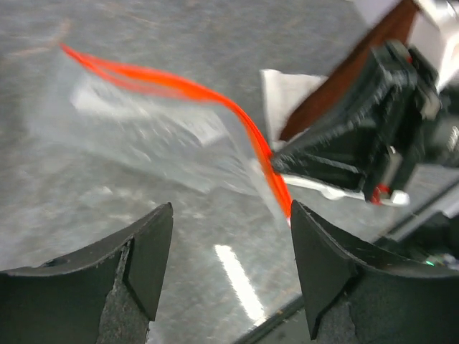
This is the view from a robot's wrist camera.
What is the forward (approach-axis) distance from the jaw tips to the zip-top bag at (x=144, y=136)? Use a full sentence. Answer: The approach depth from the fingertips to the zip-top bag at (x=144, y=136) is about 28.6 centimetres.
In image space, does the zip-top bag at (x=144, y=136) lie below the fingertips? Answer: No.
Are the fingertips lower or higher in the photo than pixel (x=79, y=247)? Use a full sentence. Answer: In the photo, the fingertips appear higher than pixel (x=79, y=247).
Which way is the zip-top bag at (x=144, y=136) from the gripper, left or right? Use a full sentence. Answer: In the photo, the zip-top bag at (x=144, y=136) is found to the left of the gripper.
